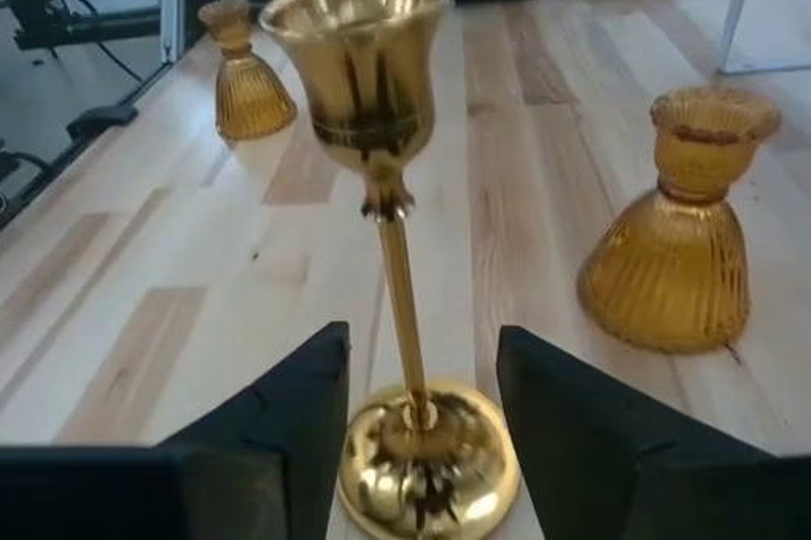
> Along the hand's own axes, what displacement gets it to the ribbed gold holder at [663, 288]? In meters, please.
0.099 m to the right; 0.024 m down; 0.087 m forward
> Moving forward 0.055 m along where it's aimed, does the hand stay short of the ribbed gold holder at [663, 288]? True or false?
True
